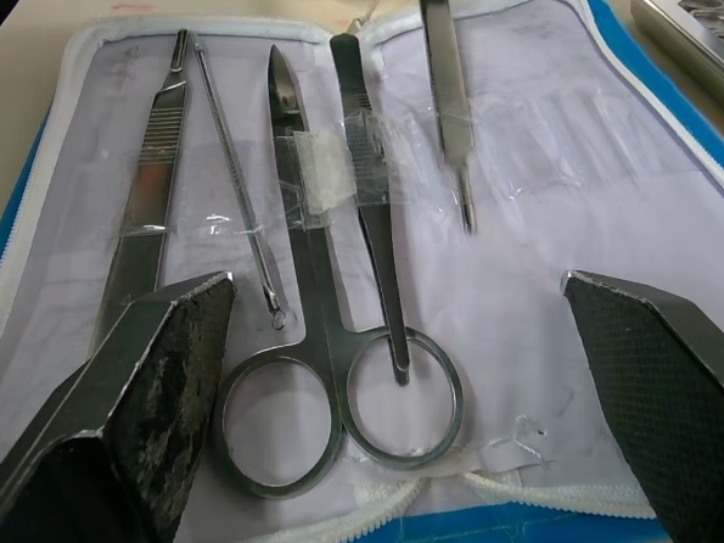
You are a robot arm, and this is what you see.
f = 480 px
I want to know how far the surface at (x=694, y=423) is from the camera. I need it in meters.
0.064 m.
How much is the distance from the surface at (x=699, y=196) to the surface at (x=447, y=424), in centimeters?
8.5 cm.
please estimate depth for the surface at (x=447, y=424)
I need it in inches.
3.4 in.
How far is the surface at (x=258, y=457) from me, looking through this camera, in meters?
0.084 m.
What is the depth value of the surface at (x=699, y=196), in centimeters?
11.5 cm.
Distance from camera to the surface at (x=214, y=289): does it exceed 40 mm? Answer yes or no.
Yes.
